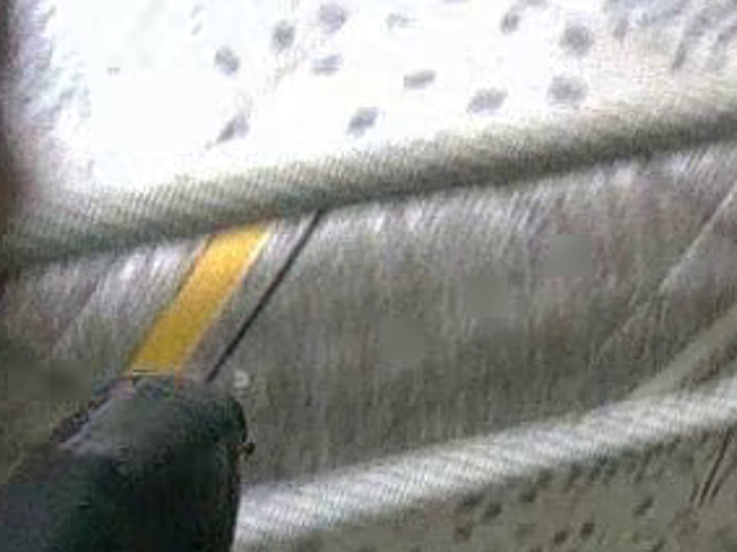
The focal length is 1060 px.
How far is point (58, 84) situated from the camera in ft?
0.775

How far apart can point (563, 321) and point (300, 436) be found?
0.202 feet

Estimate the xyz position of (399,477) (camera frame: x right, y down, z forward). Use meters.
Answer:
(0.007, 0.046, 0.241)

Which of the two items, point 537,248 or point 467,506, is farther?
point 467,506

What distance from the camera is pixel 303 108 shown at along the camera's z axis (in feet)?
0.753

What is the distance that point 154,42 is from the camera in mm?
243

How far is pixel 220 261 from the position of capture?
0.210 meters

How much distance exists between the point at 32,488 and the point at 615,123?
17.5 cm

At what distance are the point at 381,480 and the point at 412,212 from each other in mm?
65

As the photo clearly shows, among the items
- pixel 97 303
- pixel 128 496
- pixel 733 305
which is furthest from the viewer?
pixel 733 305

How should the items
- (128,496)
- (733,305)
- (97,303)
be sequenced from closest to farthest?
(128,496)
(97,303)
(733,305)

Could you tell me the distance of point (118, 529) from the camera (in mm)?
71

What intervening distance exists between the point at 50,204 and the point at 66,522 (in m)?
0.153

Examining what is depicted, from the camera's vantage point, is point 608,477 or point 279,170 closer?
point 279,170

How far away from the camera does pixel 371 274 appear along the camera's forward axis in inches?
8.49

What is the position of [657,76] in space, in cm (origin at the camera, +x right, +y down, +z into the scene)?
(6.4, -4.4, 23.2)

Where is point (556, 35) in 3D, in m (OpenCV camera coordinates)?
(0.043, -0.054, 0.241)

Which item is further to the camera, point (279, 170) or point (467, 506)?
point (467, 506)

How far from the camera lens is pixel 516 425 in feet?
0.788

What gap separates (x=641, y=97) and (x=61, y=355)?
130 millimetres

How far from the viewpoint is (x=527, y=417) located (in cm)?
23.9

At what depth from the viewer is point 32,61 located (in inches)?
9.47

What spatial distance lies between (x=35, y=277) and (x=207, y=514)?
0.125 metres
